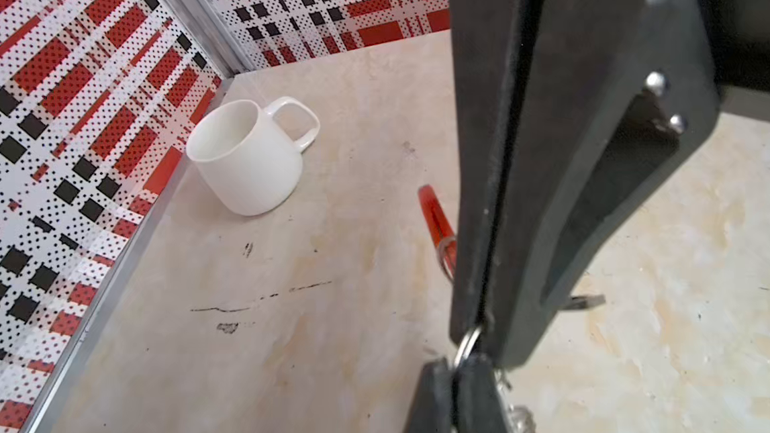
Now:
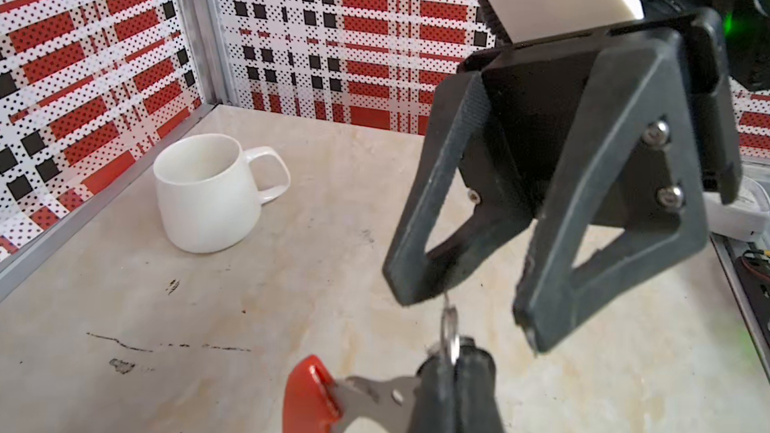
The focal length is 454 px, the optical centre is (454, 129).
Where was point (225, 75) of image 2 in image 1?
[231, 45]
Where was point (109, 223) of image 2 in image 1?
[177, 214]
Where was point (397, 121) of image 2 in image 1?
[408, 28]
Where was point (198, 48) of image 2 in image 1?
[195, 28]
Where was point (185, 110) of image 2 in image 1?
[208, 91]
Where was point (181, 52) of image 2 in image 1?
[180, 37]
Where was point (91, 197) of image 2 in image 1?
[157, 198]
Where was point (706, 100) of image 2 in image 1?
moved
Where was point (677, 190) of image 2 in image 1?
moved
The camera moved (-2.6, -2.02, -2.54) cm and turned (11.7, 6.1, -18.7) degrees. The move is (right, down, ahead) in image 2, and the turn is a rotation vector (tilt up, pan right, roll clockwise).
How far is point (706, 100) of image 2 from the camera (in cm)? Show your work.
Match in image 1: it moved, so can't triangulate
Depth ≈ 14.0 cm
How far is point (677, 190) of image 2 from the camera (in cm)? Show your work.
Match in image 1: it moved, so can't triangulate
Depth ≈ 13.4 cm
